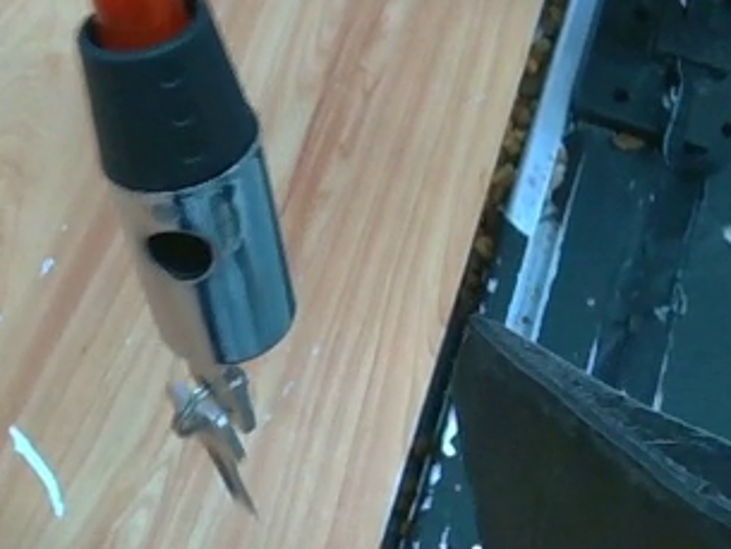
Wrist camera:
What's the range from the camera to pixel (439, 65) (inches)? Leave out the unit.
16.1
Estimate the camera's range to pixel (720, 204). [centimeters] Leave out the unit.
40.1
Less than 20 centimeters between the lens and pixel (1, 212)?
No
